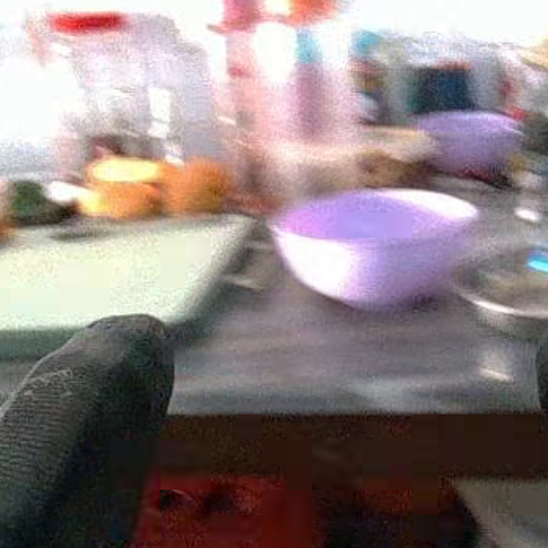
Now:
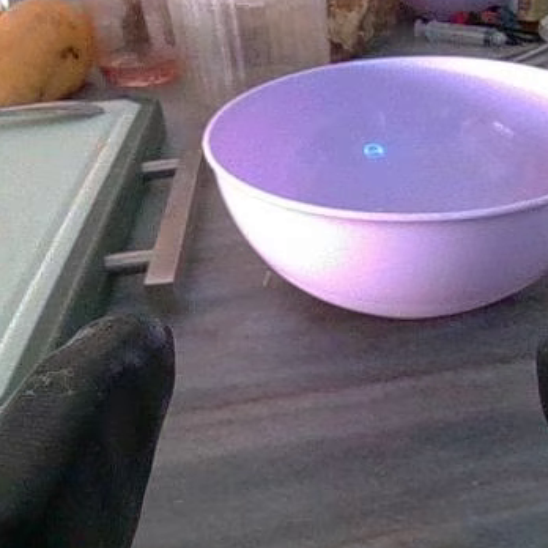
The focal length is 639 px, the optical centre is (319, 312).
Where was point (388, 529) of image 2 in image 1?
[331, 367]
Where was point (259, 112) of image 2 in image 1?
[306, 211]
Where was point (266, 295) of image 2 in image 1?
[301, 299]
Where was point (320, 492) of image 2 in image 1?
[306, 357]
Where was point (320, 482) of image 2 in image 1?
[307, 354]
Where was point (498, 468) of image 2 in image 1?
[386, 352]
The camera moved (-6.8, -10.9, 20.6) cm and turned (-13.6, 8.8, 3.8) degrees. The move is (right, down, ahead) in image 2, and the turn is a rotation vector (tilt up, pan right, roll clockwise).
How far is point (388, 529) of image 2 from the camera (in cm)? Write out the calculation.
Match in image 1: (331, 367)
Lens distortion: small
With the camera's turn undone = (331, 367) rotated by (13.6, -8.8, -3.8) degrees = (230, 216)
Disparity in y = 216 - 529 = -313 px
Pixels from centre = 216 - 312 = -96 px
Depth = (focal length * move down - pixels from centre * move ahead) / disparity = (639 * (-10.9) - (-96) * 20.6) / (-313) = (-6965.1 - (-1977.6)) / (-313) = -4987.5 / (-313) = 15.9 cm
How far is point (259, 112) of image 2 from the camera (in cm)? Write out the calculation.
Match in image 1: (306, 211)
Lens distortion: small
With the camera's turn undone = (306, 211) rotated by (13.6, -8.8, -3.8) degrees = (189, 48)
Disparity in x = 189 - 259 = -70 px
Pixels from centre = 189 - 319 = -130 px
Depth = (focal length * move right - pixels from centre * move ahead) / disparity = (639 * (-6.8) - (-130) * 20.6) / (-70) = (-4345.2 - (-2678)) / (-70) = -1667.2 / (-70) = 23.8 cm
